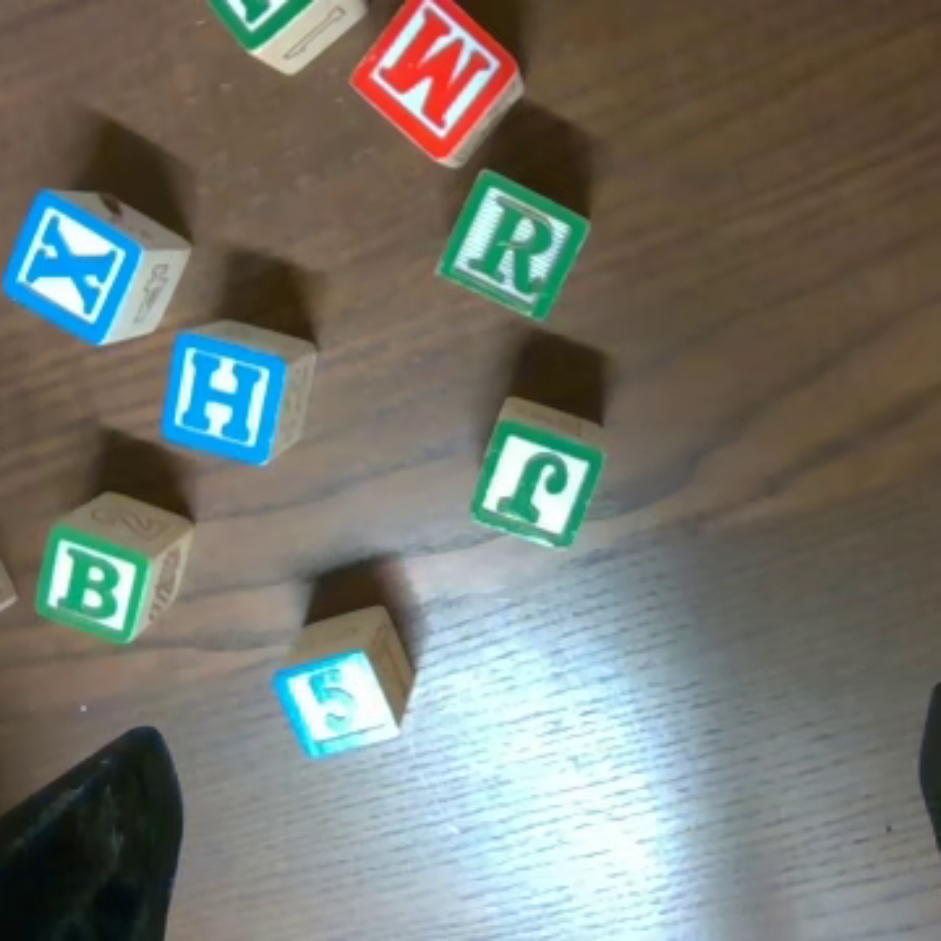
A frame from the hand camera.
If you convert top-origin pixel y to y-up coordinates using y' = height - y, which has the smaller y', the cube near <348, 675> or the green block near <516, 244>?
Answer:
the cube
Suppose a robot labels objects in order along a horizontal pass, and the cube near <348, 675> gets a later label than the green block near <516, 244>. Did it start at the left or right?
Answer:
right
To move the view from the green block near <516, 244> over to the cube near <348, 675>, should the camera pan left or right?
Answer:
left
